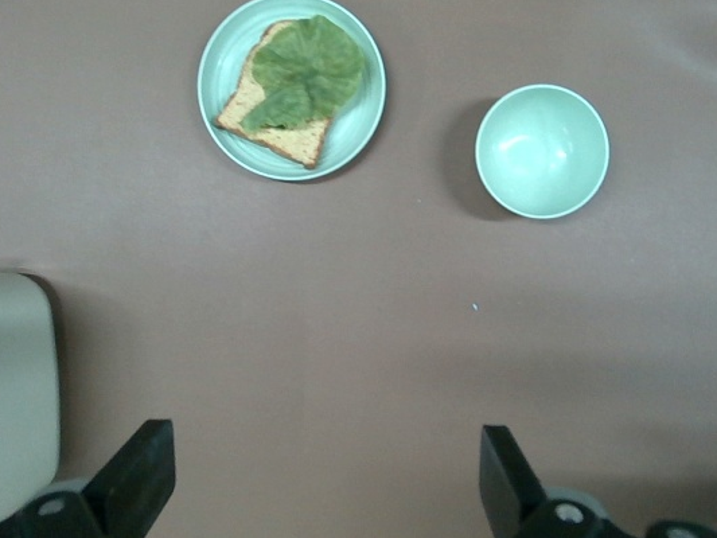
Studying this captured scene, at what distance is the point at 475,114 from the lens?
57.5 cm

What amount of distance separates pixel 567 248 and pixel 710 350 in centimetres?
20.2

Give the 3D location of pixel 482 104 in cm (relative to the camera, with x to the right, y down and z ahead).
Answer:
(13.8, -18.3, 57.4)

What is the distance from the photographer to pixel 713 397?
589 mm

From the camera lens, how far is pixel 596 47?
1.869 ft

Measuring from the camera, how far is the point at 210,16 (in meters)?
0.570

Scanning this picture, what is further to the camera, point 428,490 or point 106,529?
point 428,490

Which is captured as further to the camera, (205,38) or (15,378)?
(205,38)

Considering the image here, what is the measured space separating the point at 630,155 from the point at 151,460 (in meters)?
0.593

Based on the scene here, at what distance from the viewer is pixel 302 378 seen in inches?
23.30

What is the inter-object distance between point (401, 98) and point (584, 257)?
27.1 centimetres

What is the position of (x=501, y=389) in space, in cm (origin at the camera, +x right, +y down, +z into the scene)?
(16.1, 13.6, 59.0)

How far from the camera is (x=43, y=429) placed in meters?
0.545

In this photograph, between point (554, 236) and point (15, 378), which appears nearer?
point (15, 378)

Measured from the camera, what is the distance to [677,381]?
1.932 ft

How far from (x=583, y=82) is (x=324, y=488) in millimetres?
542

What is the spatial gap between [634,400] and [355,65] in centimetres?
48.4

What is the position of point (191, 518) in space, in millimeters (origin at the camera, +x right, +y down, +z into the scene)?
(-191, 286, 602)

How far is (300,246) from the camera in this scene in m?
0.584

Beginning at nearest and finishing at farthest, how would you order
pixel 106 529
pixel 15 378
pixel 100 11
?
pixel 106 529 → pixel 15 378 → pixel 100 11

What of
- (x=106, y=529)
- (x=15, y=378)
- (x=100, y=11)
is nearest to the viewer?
(x=106, y=529)

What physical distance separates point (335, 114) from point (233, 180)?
0.135m

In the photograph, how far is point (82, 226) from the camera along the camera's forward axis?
1.917 feet
